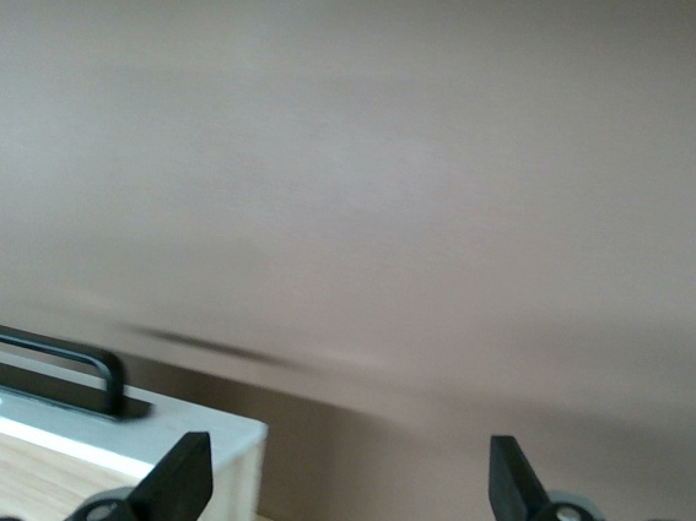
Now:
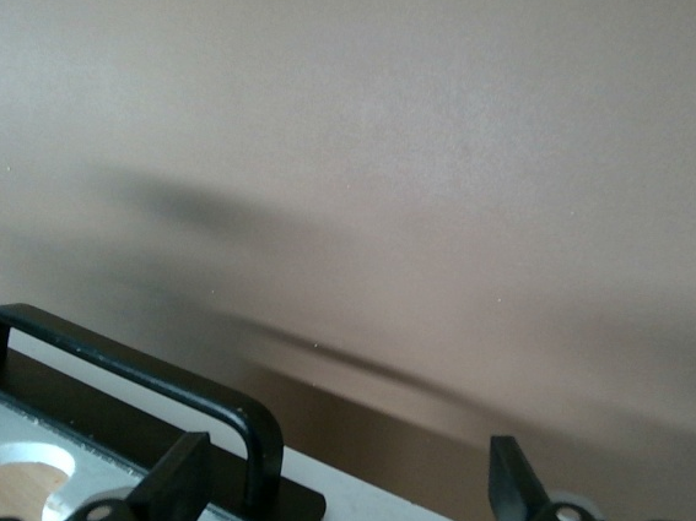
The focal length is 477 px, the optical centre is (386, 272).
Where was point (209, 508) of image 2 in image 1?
[81, 416]
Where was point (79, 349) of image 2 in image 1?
out of view
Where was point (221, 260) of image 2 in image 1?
[113, 285]
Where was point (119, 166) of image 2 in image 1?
[30, 220]
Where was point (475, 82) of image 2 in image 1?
[268, 154]
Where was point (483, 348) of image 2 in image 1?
[290, 328]
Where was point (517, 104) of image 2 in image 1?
[294, 168]
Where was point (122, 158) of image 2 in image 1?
[32, 214]
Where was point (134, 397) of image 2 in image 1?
[38, 369]
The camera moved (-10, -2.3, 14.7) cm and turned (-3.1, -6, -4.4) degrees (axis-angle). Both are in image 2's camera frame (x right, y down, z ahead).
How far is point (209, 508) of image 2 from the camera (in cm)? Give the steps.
Match in image 1: (81, 416)
Lens distortion: small
Without the rotation = (81, 416) rotated by (3.1, 6, 4.4) degrees = (142, 361)
Parallax in y = 361 - 508 = -147 px
Pixels from centre = 361 - 272 = 89 px
Depth = (focal length · move down - pixels from centre · move ahead) / parallax = (477 · (-2.3) - 89 · 14.7) / (-147) = (-1097.1 - 1308.3) / (-147) = -2405.4 / (-147) = 16.4 cm
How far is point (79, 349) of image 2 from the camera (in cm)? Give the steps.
Match in image 1: out of view, so can't triangulate
Depth by eye ≈ 18.3 cm
